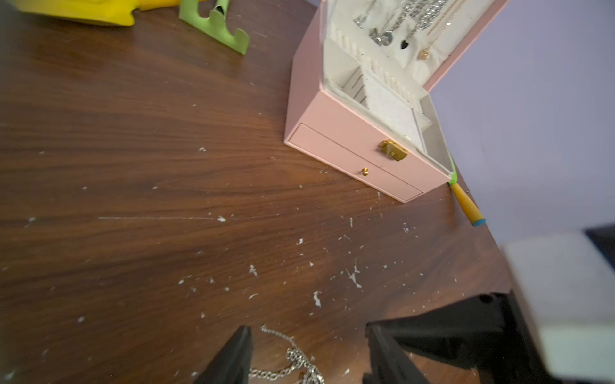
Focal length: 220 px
Operator: The spot at (563, 202) vs the spot at (78, 66), which is nearer the lens? Answer in a sentence.
Robot: Depth-wise, of the spot at (563, 202) and the spot at (78, 66), the nearer is the spot at (78, 66).
Operator: Camera-to-spot at (446, 269) range? Answer in a sentence.
Robot: From the viewpoint of this photo, the spot at (446, 269) is 34.4 centimetres away.
Operator: Would the spot at (239, 344) be more than 4 centimetres from the camera in this shot? Answer yes or no.
Robot: Yes.
